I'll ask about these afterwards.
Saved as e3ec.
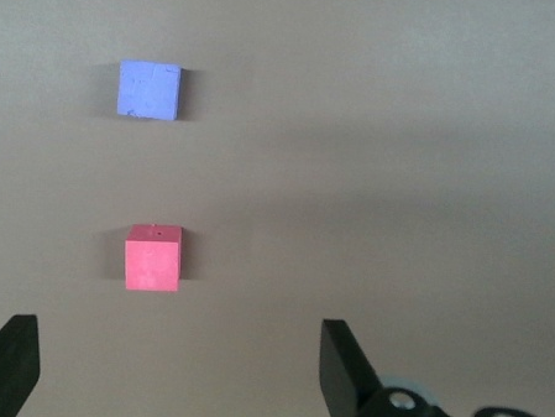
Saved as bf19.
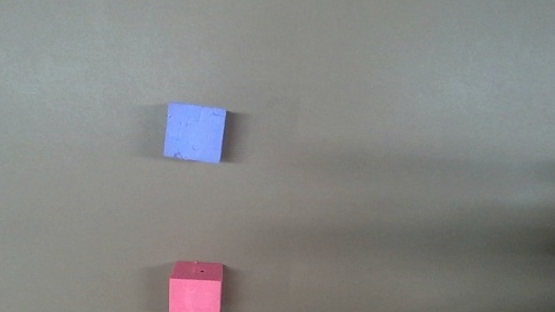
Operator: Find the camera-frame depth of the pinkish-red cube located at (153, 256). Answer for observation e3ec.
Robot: 54.1 centimeters
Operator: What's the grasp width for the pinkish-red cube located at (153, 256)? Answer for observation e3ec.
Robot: 6.3 centimeters
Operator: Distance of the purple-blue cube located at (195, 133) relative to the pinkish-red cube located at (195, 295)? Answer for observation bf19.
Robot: 18.7 centimeters
